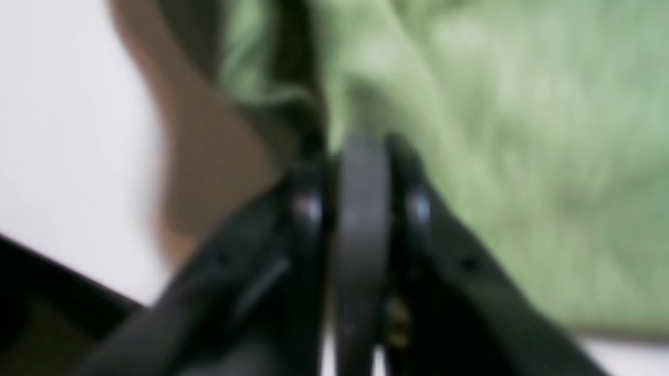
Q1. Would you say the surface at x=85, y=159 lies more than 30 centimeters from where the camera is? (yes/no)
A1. no

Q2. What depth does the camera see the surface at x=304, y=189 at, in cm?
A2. approx. 10.1 centimeters

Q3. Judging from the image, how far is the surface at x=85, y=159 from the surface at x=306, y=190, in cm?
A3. approx. 7.4 centimeters

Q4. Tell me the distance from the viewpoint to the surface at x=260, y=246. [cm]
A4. approx. 9.0 centimeters

